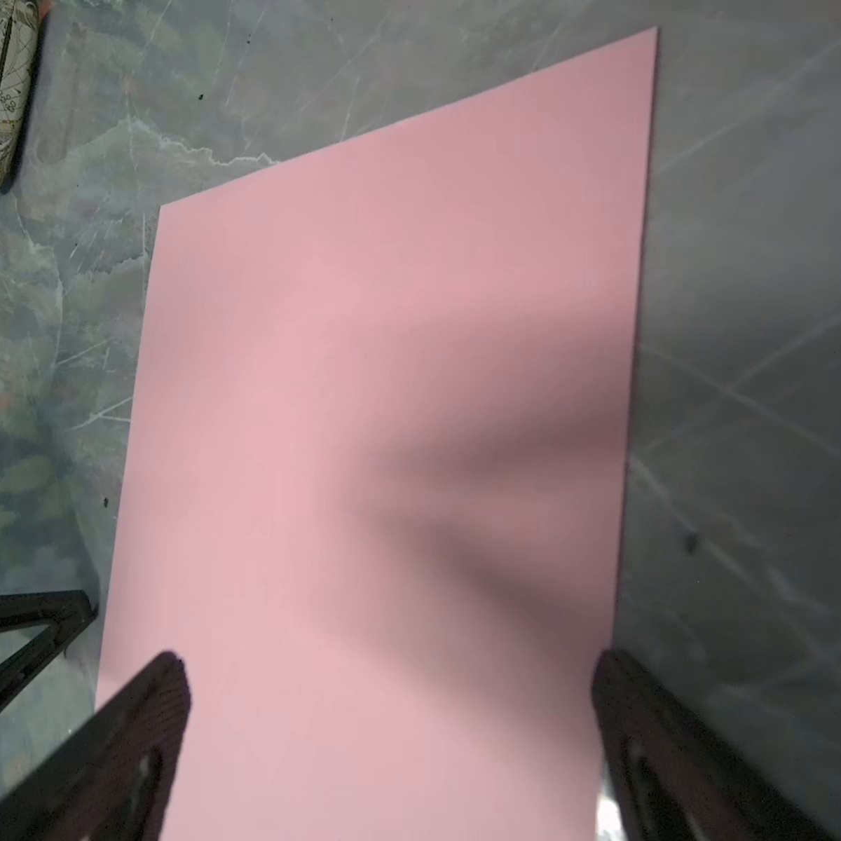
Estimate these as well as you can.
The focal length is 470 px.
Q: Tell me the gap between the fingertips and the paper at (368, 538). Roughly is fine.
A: 4cm
